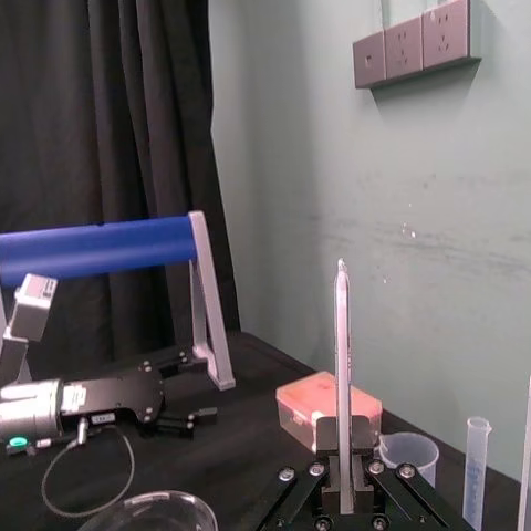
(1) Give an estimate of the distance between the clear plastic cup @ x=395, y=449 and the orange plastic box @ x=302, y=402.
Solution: approximately 143 mm
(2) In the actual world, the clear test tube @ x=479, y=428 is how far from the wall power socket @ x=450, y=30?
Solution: approximately 597 mm
